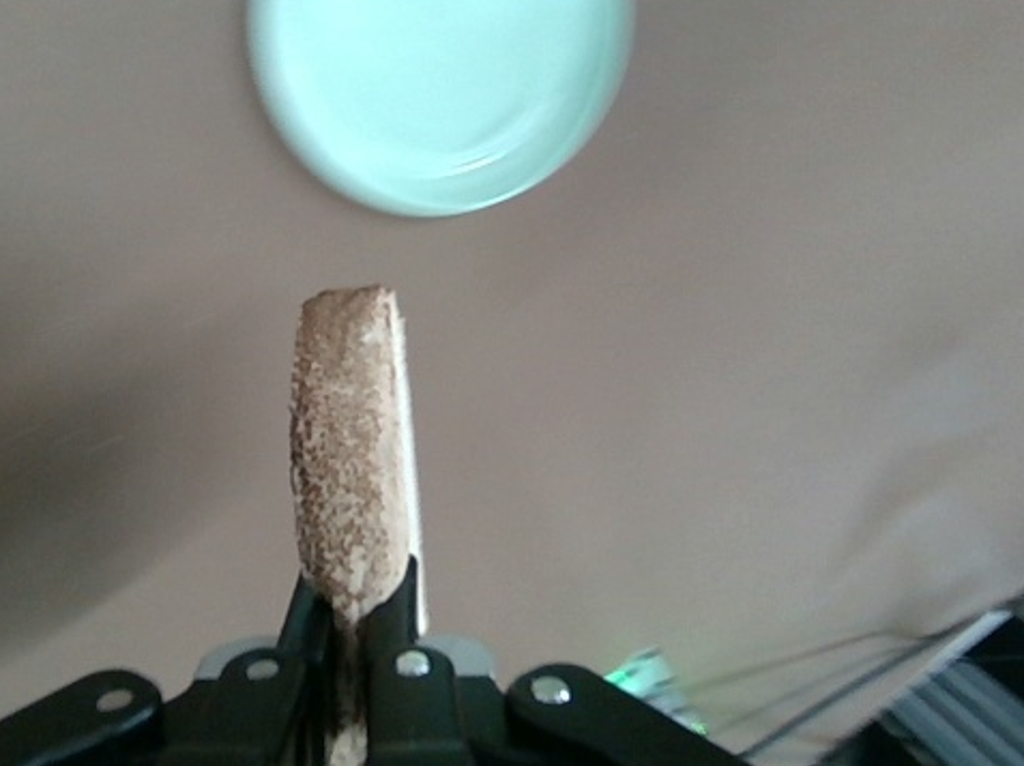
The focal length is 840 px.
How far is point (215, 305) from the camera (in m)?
0.468
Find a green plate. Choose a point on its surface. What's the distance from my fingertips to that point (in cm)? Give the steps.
Where the fingertips would meet: at (360, 602), depth ~ 16.4 cm
Green plate: at (441, 1), depth ~ 45.2 cm
Ahead = object depth - fingertip depth = 45.2 - 16.4 = 28.8 cm
Right of the fingertips ~ 2.6 cm
Down from the fingertips ~ -21.8 cm
Total distance = sqrt(ahead**2 + right**2 + down**2) = sqrt(28.8**2 + 2.6**2 + (-21.8)**2) = 36.2 cm
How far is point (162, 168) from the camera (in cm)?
43.6
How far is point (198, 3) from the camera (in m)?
0.418
